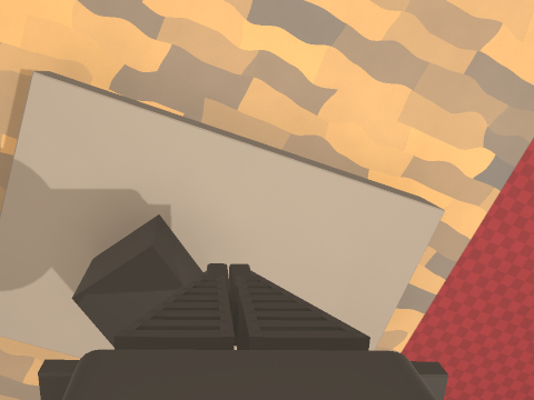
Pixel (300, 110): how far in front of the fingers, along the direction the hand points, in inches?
4.4 inches
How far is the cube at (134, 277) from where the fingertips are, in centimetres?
5.4 centimetres
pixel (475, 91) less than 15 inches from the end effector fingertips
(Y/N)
Y
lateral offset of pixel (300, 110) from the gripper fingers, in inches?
1.9 inches to the right
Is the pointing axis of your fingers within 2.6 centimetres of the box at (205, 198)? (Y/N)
Y
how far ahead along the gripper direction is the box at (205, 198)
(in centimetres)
8.0 centimetres
